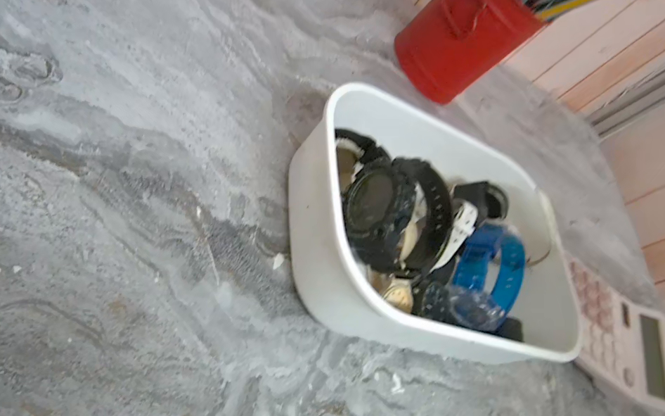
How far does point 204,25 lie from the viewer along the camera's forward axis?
366 millimetres

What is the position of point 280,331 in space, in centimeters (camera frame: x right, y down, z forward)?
(-3.4, 7.2, 28.8)

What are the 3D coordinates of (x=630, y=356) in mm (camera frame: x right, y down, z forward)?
(286, 139, 510)

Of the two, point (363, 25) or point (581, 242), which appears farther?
point (581, 242)

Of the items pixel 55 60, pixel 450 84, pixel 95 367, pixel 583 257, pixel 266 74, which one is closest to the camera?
pixel 95 367

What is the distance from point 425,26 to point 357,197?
0.846ft

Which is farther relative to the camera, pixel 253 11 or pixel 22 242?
pixel 253 11

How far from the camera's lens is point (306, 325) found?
304 mm

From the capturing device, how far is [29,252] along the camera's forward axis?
0.213 metres

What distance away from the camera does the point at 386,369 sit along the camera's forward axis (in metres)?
0.331

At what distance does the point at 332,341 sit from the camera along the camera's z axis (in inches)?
12.23

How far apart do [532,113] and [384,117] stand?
401 mm

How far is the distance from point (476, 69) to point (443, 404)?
302 mm

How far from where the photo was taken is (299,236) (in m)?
0.304

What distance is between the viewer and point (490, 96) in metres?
0.635

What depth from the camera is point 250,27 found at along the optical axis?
15.75 inches

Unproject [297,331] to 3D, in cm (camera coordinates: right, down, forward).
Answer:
(-2.4, 7.4, 29.7)

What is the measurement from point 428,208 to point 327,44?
0.654ft

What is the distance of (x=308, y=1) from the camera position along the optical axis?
469mm

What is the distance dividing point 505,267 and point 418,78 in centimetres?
21.7

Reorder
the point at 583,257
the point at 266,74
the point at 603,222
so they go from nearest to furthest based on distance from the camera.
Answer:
the point at 266,74
the point at 583,257
the point at 603,222

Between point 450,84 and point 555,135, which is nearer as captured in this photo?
point 450,84

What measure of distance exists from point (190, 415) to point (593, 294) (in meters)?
0.451
